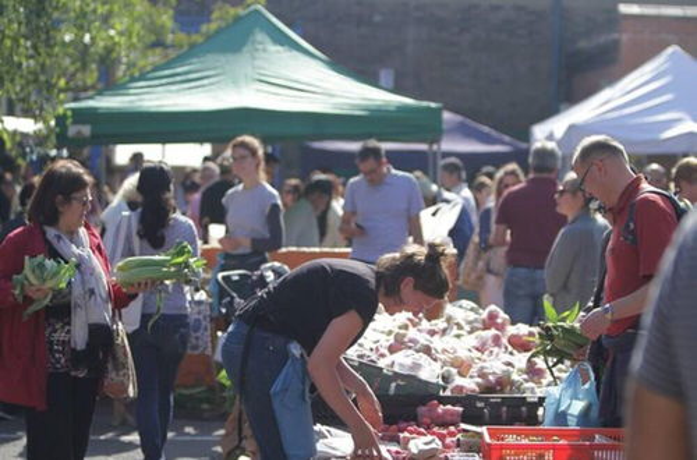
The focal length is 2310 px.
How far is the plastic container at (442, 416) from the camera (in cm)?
1087.1
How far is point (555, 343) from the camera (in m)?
10.565
